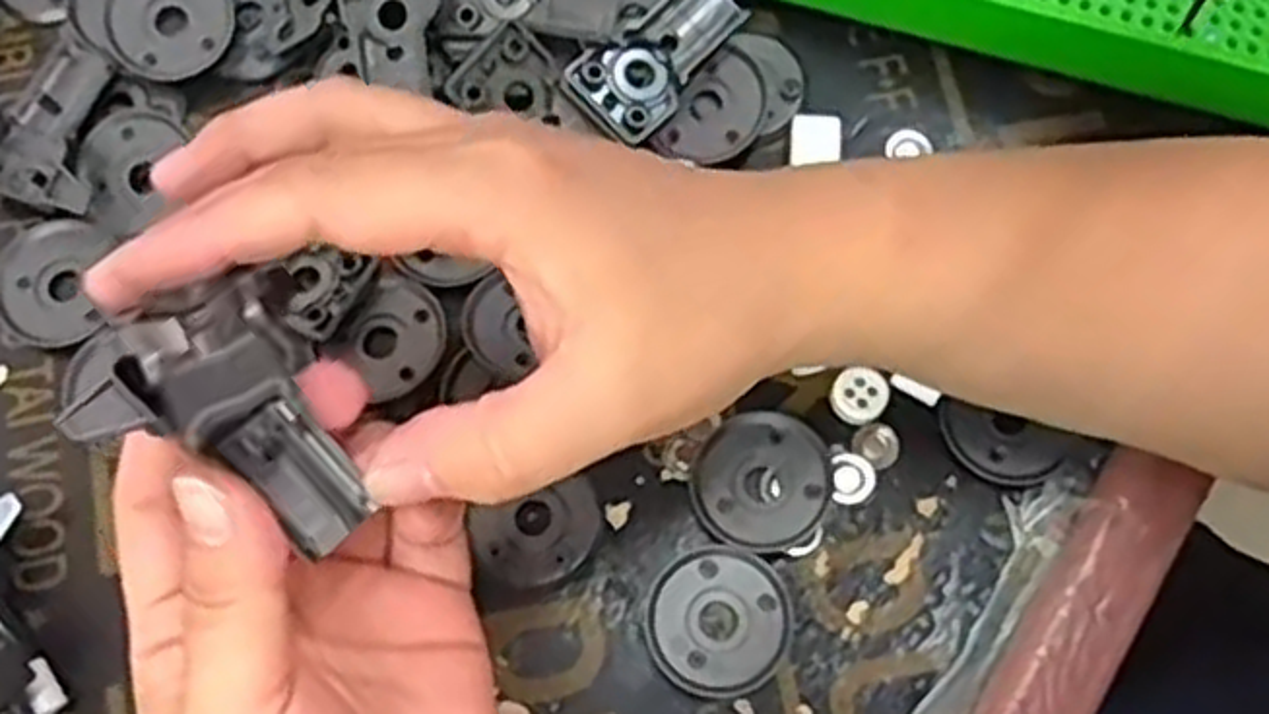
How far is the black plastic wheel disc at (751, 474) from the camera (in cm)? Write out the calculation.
Edge pixels: (760, 411), (760, 553)
Physical size ≈ 4.4 cm
Apparent size = 553 - 411 = 142 px
Focal length ≈ 1230 px
Distance from the camera = focal length * physical size / apparent size = 1230 * 4.4 / 142 = 38.1 cm
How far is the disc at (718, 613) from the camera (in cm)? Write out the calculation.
Edge pixels: (718, 545), (718, 699)
Physical size ≈ 4.6 cm
Apparent size = 699 - 545 = 154 px
Distance from the camera = focal length * physical size / apparent size = 1230 * 4.6 / 154 = 36.7 cm
